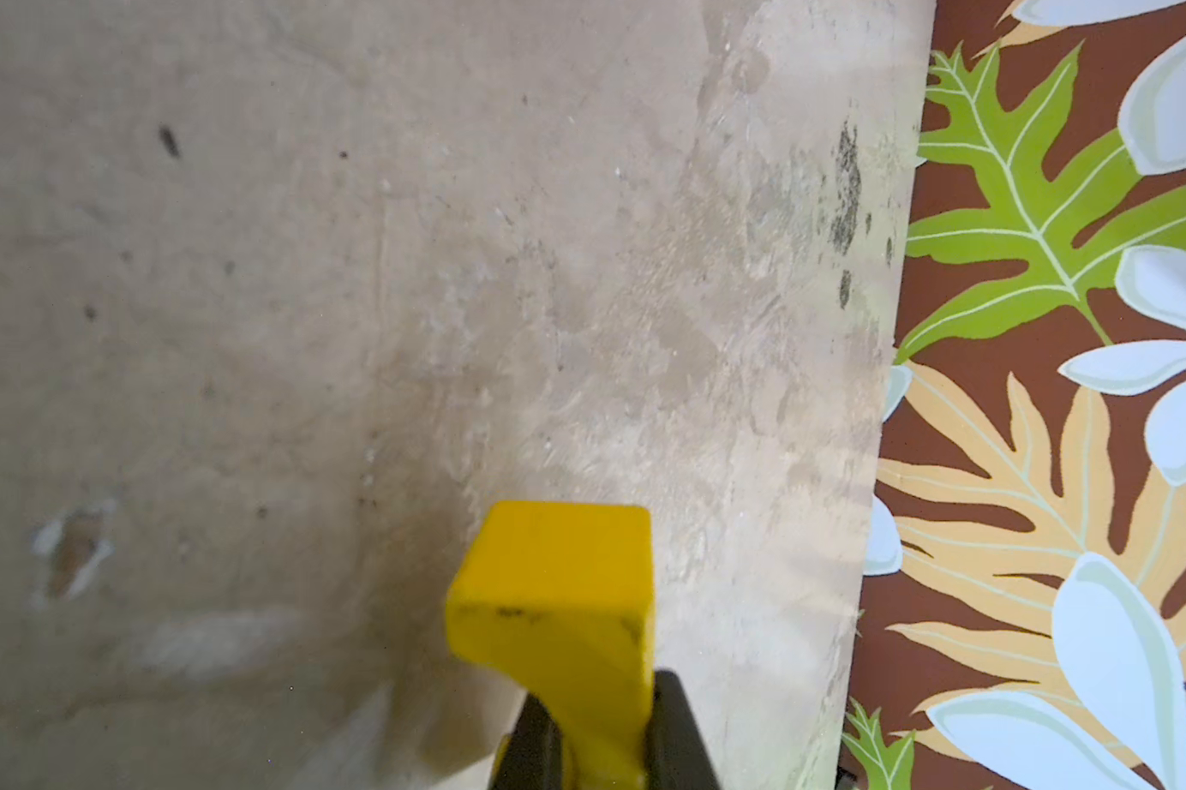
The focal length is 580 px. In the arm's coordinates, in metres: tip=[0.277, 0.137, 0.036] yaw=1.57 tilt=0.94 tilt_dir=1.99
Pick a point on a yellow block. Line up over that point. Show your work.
Yellow block: pixel (557, 581)
Where the gripper would land: (468, 644)
Gap right in the image ≈ -0.012 m (measured in the arm's xy plane; from this camera angle, the point appears right of the landing spot)
Gap up in the image ≈ 0.026 m
Image right, in the arm's axes = (cos(yaw), sin(yaw)) = (cos(1.57), sin(1.57)) = (0.001, 1.000)
Image up, in the arm's axes = (-sin(yaw), cos(yaw)) = (-1.000, 0.001)
Move = gap right × image right + gap up × image up = -0.012 × (0.001, 1.000) + 0.026 × (-1.000, 0.001) = (-0.026, -0.012) m
Target = tip + move = (0.277, 0.137) + (-0.026, -0.012) = (0.251, 0.125) m
Distance to move = √((-0.026)² + (-0.012)²) = 0.029 m
Already lined up (within 0.02 m)? 0.029 ≥ 0.02, so no
